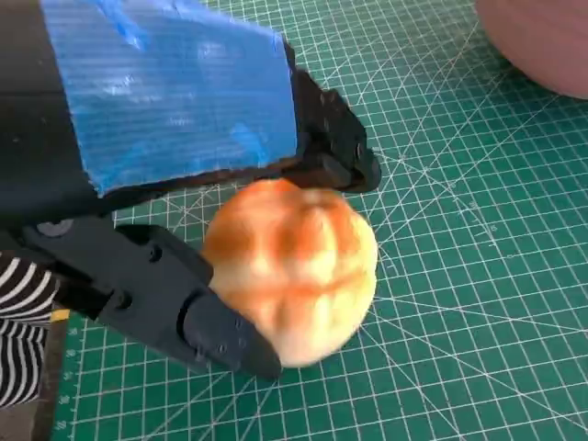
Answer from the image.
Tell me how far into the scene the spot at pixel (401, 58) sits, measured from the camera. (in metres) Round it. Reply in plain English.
The spot at pixel (401, 58) lies at roughly 0.25 m from the camera.

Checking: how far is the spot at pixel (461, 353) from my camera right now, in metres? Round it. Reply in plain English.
The picture puts the spot at pixel (461, 353) at a depth of 0.15 m.

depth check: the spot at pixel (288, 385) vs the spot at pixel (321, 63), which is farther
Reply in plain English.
In this photo, of the spot at pixel (288, 385) and the spot at pixel (321, 63), the more distant one is the spot at pixel (321, 63).

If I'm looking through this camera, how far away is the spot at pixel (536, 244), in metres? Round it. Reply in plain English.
The camera sees the spot at pixel (536, 244) at a depth of 0.17 m.

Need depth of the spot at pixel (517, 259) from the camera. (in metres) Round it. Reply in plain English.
The camera sees the spot at pixel (517, 259) at a depth of 0.17 m.

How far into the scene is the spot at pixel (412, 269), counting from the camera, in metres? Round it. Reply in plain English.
The camera depth at the spot at pixel (412, 269) is 0.17 m.

